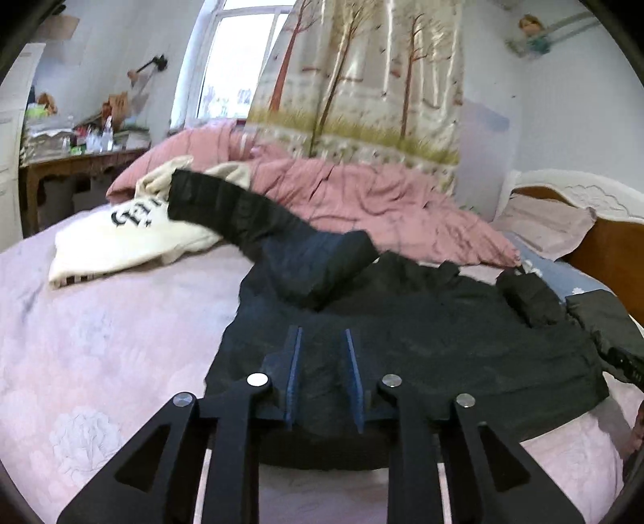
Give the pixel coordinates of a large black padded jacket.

(423,343)

